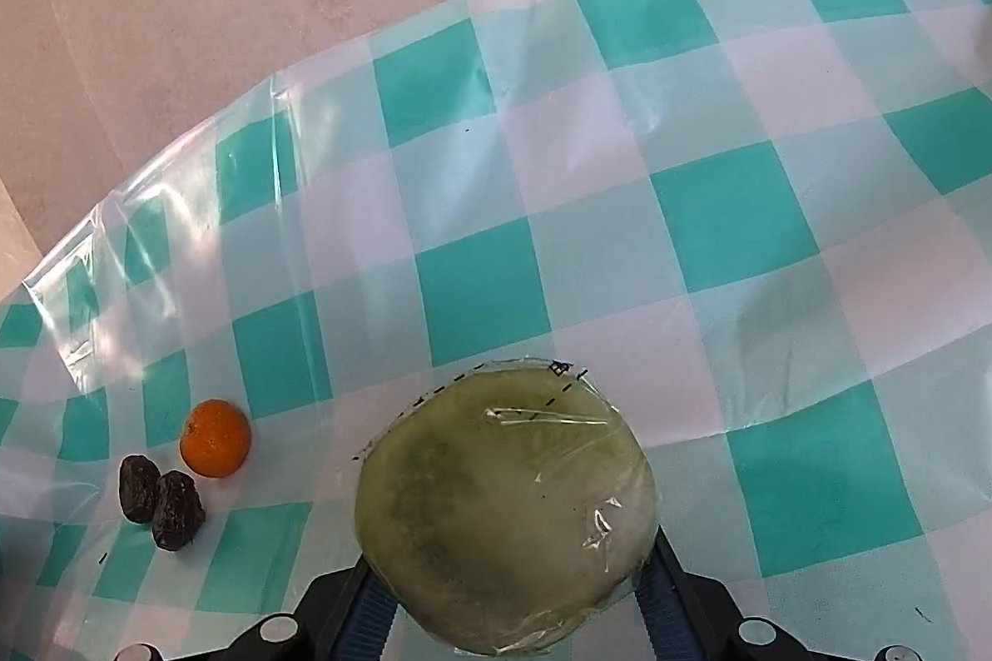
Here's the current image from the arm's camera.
- How wide does the hand have to open to take the pale green fruit at (507, 504)?
[a] 12.4 cm [b] 26.0 cm [c] 5.9 cm
- c
- Give me the depth of the small dark fruit at (179, 515).
[a] 5.9 cm [b] 20.8 cm [c] 9.0 cm [d] 13.7 cm
- b
- Depth check: which is nearer the camera, the green-and-white checked cloth or the pale green fruit at (507, 504)?
[a] the green-and-white checked cloth [b] the pale green fruit
- b
